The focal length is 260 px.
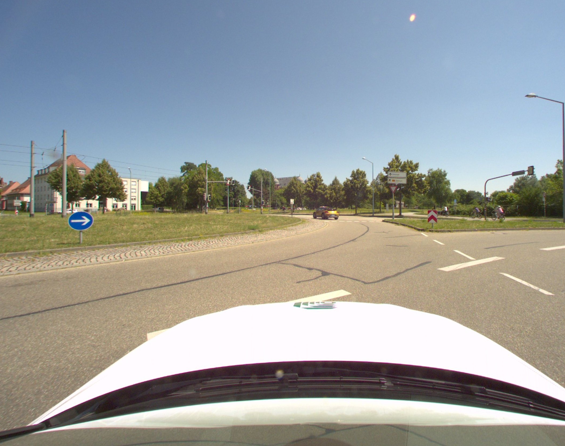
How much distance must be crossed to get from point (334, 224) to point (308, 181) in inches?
1517

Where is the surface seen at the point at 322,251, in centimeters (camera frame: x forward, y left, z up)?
(846, -131, -92)

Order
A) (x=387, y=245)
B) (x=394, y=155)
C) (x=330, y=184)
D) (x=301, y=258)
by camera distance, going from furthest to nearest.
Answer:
(x=330, y=184)
(x=394, y=155)
(x=387, y=245)
(x=301, y=258)

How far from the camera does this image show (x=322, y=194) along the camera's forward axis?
5660 cm

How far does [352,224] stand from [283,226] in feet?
21.1

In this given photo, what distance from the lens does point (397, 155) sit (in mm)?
41712

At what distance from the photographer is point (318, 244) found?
32.9 ft

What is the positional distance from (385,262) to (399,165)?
1580 inches

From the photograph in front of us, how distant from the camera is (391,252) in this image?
8141 millimetres

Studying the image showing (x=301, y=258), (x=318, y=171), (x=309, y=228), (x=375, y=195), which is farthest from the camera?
(x=318, y=171)

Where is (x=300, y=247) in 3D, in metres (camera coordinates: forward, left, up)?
(9.24, -0.63, -0.84)

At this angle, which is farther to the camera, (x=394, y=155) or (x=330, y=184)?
(x=330, y=184)

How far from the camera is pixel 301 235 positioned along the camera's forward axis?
1263 centimetres

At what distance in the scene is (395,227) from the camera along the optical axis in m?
16.8

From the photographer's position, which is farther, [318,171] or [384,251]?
[318,171]

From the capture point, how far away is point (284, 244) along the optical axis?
9812mm

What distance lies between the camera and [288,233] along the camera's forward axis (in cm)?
1306

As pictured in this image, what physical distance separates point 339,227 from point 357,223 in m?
4.20

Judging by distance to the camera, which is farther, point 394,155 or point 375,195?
point 375,195

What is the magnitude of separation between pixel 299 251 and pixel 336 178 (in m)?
57.6

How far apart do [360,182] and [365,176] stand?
2.13m

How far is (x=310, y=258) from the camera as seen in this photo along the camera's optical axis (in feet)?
24.3

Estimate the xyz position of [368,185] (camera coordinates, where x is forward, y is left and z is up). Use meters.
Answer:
(48.88, -16.70, 7.09)
